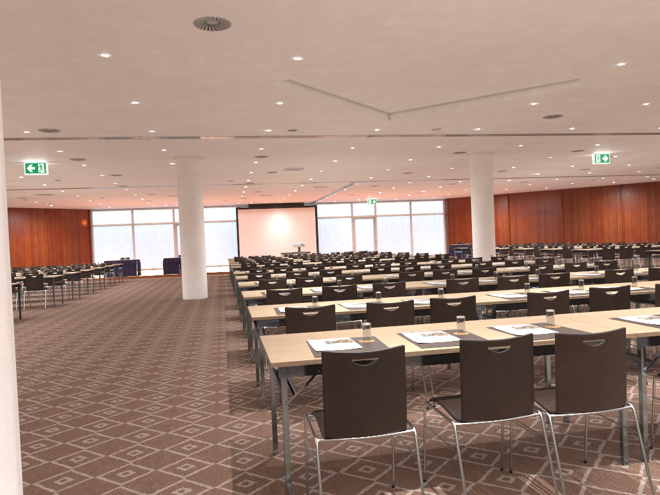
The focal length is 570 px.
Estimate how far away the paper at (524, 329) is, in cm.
384.1
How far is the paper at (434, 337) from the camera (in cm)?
371.5
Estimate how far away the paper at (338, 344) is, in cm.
360.0
